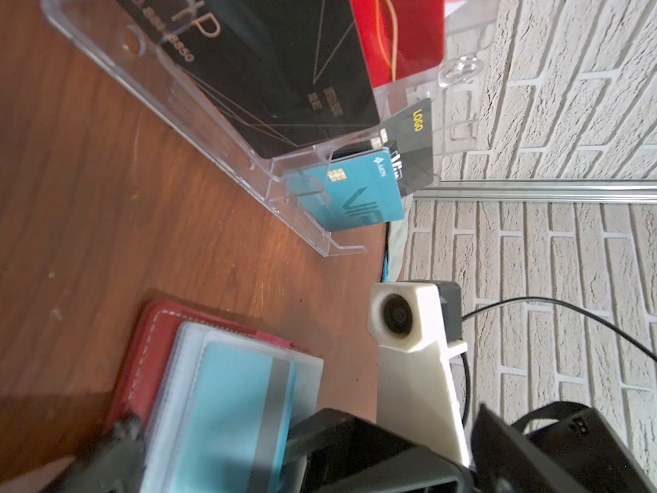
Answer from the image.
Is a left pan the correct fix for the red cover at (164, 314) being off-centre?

yes

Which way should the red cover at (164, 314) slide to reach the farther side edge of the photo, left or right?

right

